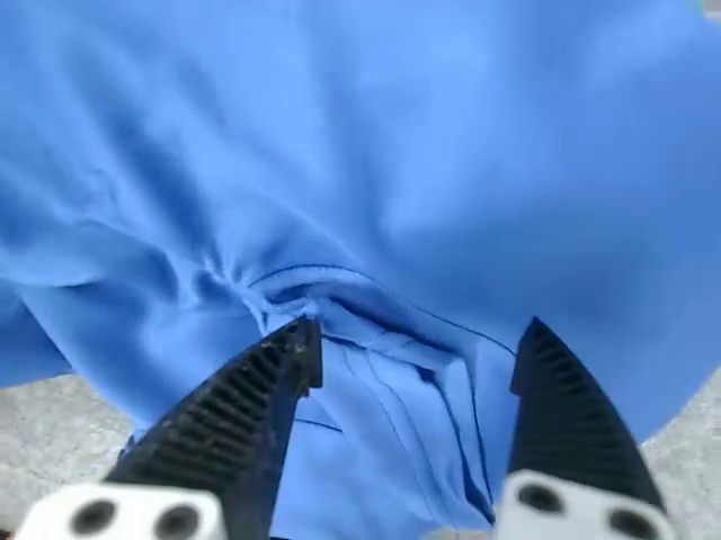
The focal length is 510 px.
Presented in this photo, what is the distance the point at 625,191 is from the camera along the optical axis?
0.127 meters

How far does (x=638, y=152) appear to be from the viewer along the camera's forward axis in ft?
0.404

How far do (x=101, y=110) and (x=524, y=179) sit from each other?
10.2 centimetres

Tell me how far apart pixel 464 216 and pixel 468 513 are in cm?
11.8

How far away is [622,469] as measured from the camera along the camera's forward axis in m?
0.082

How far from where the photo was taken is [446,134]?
12.1 centimetres

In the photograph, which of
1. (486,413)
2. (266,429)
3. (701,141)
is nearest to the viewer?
(266,429)

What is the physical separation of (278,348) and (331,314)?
28mm

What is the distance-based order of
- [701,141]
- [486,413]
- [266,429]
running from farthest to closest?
[486,413], [701,141], [266,429]

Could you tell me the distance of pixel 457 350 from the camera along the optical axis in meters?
0.151

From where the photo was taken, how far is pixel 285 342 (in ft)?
0.392

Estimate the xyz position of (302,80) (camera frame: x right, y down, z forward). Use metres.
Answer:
(-0.012, -0.043, 0.120)

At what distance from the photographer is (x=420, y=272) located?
0.453 feet

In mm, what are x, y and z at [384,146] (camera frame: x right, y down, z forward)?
(8, -28, 123)

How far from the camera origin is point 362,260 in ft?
0.445

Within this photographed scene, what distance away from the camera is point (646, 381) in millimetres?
156

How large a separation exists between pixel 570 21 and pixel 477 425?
0.118 metres

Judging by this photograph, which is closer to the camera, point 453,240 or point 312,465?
point 453,240

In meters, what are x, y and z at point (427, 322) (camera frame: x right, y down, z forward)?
(0.021, 0.017, 0.147)

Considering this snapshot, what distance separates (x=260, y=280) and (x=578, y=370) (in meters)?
0.079

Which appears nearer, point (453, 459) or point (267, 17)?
point (267, 17)

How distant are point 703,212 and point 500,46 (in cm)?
6.9

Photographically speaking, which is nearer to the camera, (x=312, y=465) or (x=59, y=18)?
(x=59, y=18)
